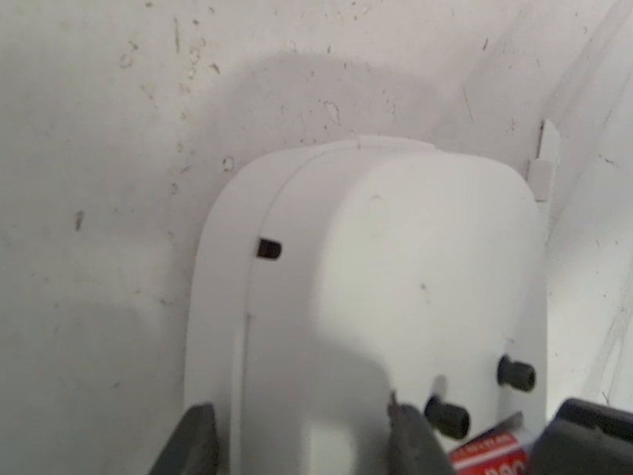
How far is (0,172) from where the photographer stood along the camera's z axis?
89mm

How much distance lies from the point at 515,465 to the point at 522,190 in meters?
0.058

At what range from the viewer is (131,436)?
112 mm

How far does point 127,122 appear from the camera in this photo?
103 mm

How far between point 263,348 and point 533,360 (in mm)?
83

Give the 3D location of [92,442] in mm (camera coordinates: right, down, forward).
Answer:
(-42, 35, 107)

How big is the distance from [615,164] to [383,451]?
10.27 inches

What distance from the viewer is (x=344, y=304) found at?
93 millimetres

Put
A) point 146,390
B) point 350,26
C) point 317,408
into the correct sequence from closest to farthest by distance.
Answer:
point 317,408
point 146,390
point 350,26

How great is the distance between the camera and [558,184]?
24.6 cm

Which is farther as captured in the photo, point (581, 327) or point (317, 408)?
point (581, 327)

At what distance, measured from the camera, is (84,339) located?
103mm

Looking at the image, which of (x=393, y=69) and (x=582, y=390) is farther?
(x=582, y=390)

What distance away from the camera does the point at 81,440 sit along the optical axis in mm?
105

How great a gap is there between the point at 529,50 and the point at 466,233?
5.50 inches

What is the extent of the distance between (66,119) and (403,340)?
0.074 meters

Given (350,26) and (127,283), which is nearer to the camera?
(127,283)

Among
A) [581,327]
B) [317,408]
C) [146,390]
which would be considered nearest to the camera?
[317,408]

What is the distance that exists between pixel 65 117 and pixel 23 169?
0.011 metres

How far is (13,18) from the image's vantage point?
0.086 meters

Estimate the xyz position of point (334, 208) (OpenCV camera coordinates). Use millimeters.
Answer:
(3, -5, 91)

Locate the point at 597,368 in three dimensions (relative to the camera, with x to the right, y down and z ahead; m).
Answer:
(0.144, 0.060, 0.289)

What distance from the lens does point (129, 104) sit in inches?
4.03
